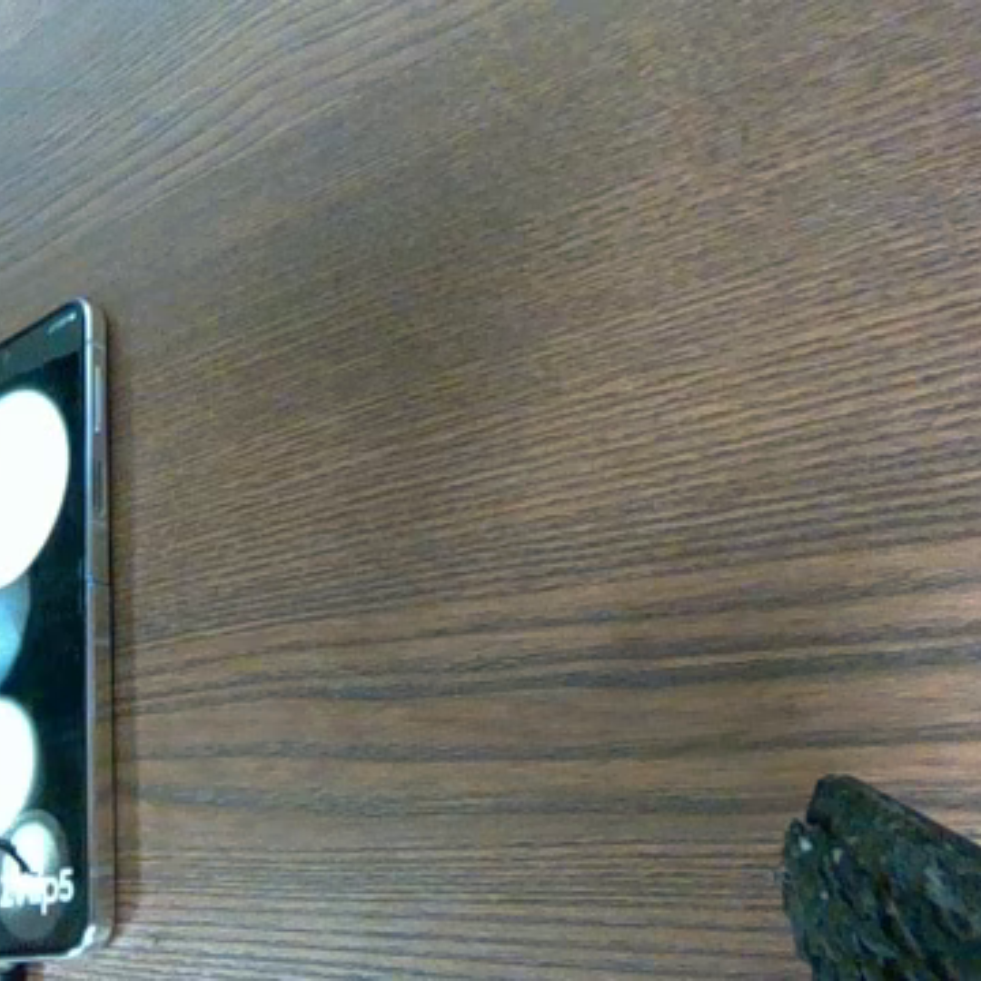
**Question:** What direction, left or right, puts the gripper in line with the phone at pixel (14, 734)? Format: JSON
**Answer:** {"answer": "left"}

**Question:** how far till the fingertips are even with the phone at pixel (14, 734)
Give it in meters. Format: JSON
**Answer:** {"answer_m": 0.100}

